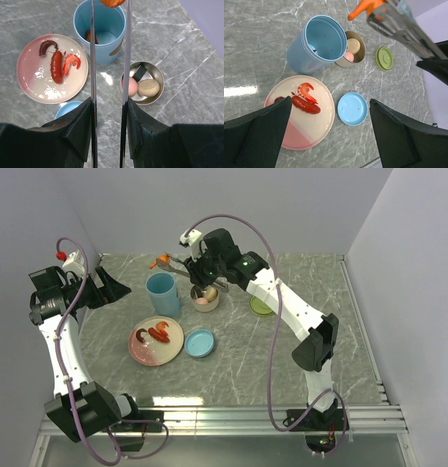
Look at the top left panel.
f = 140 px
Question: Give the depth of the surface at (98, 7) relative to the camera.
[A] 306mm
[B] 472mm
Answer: A

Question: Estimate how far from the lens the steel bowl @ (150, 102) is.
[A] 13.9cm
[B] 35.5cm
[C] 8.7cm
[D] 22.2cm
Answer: B

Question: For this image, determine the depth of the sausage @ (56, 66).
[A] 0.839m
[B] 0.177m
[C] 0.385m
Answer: C

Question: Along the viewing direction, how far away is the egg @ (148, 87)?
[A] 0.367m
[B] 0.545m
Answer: A

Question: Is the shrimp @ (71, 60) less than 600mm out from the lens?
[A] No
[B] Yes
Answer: B

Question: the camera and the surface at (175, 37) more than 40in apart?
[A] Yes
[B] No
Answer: B

